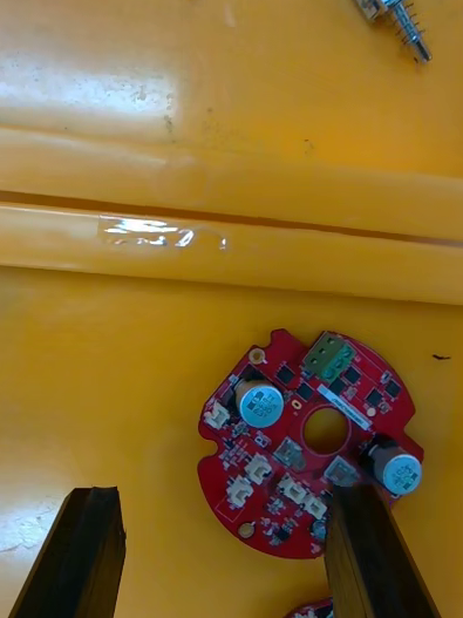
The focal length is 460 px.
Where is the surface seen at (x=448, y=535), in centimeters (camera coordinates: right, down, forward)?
(9.8, 10.2, 21.3)

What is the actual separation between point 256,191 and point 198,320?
0.081 meters

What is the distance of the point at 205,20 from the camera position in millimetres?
157

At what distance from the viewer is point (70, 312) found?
0.176 m

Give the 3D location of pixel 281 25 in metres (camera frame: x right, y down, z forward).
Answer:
(0.018, -0.102, 0.159)

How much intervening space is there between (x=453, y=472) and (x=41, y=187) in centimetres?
20.0

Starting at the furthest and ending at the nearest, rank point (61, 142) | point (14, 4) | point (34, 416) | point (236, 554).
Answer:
point (236, 554)
point (34, 416)
point (14, 4)
point (61, 142)

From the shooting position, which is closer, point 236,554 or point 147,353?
point 147,353

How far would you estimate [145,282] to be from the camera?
17.6cm

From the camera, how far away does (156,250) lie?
4.33 inches

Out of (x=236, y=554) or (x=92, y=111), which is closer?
(x=92, y=111)

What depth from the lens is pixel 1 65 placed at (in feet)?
0.508

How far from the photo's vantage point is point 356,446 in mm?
191

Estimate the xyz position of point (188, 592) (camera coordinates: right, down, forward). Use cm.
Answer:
(-1.9, 12.5, 20.8)

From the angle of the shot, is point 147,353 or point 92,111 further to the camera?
point 147,353

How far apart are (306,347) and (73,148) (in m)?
0.116

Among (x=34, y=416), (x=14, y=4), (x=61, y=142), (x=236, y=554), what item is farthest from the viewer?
(x=236, y=554)

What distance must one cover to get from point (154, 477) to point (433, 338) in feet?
0.423

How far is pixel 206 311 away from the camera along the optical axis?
18.0 centimetres

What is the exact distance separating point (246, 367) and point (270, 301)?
27mm

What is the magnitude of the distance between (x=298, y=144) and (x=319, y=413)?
0.347 ft

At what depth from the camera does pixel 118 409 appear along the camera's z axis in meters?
0.187

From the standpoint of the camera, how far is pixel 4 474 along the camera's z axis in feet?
0.620
